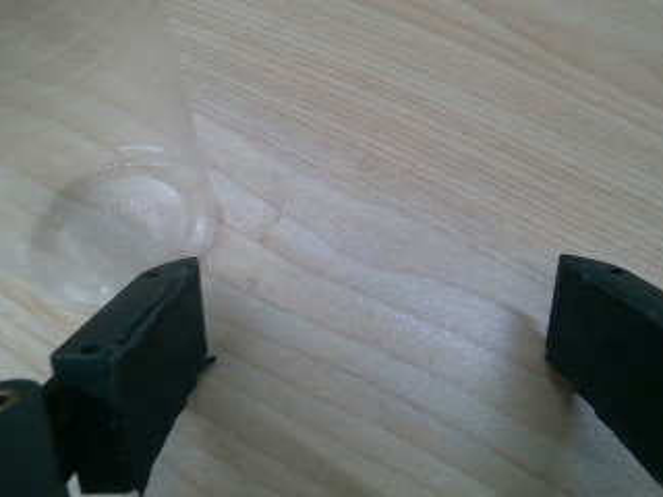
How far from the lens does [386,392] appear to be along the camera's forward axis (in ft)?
0.321

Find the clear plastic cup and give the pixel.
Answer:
(121, 156)

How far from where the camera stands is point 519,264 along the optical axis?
113mm

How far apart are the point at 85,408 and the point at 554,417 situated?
0.089 meters

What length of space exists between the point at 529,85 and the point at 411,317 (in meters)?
0.091

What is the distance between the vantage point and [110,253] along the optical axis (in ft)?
0.377

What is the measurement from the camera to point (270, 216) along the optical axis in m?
0.121

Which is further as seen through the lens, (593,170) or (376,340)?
(593,170)

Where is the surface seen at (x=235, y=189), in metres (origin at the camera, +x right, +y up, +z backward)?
(-0.027, 0.016, -0.125)

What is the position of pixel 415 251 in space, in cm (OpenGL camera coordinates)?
(2.1, -0.1, -11.5)

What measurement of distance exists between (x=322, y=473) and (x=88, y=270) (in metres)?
0.074

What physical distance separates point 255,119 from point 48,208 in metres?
0.063

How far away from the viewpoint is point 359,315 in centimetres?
10.7

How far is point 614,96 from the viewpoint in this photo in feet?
0.465

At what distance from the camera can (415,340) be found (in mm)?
104

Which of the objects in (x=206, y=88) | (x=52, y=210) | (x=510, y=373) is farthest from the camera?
(x=206, y=88)

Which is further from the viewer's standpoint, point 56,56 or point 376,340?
point 56,56

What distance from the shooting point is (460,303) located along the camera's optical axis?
4.25 inches
